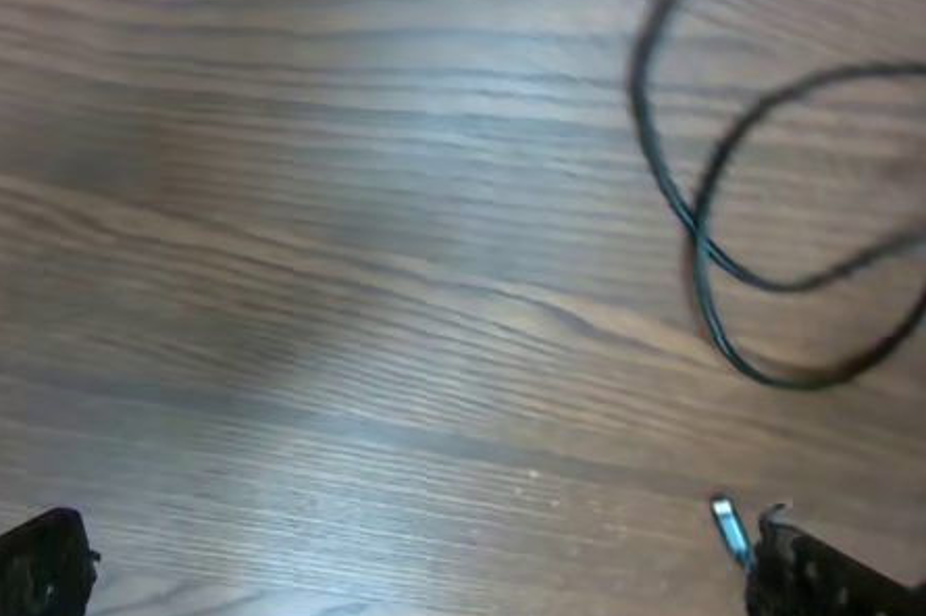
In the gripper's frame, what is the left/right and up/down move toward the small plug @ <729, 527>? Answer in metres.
0.150 metres right, then 0.171 metres down
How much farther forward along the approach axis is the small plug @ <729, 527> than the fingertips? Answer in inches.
About 7.2 inches
